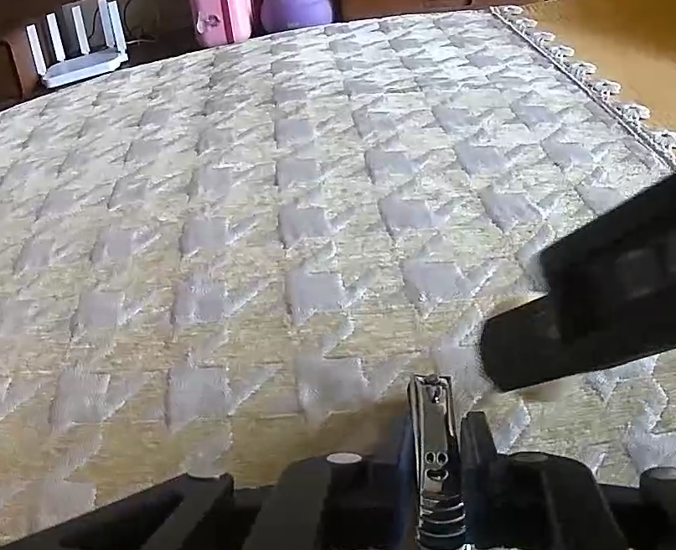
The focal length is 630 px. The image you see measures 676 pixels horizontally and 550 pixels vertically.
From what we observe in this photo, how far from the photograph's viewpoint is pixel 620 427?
16.5 centimetres

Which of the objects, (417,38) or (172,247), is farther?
(417,38)

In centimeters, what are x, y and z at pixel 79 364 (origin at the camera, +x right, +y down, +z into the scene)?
(-9.5, 3.2, 21.4)

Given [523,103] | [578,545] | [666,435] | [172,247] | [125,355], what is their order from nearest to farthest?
[578,545], [666,435], [125,355], [172,247], [523,103]

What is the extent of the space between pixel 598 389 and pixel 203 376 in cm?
12.6

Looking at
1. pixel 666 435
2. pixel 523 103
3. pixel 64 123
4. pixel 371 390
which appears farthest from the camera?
pixel 64 123

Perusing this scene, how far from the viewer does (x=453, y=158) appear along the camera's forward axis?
0.29m

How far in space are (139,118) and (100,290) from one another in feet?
0.57

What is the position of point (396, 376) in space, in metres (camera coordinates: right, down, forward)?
(0.018, 0.032, 0.194)

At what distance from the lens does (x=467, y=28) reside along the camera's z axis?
0.45 meters

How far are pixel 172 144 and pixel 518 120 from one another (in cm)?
19.2

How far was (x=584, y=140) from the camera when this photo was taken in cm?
30.0

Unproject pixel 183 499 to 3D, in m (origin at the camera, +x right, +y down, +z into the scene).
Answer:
(-0.024, 0.033, 0.089)

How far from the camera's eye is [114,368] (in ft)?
0.69

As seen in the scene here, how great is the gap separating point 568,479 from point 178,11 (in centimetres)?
177.2

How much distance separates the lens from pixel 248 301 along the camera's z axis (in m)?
0.23

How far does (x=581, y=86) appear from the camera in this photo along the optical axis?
351mm

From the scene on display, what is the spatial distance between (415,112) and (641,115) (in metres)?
0.13

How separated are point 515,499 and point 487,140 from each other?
0.803ft

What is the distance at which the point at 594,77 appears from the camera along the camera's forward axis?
0.36m

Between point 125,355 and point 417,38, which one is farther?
point 417,38

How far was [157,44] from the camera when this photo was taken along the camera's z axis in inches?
61.15
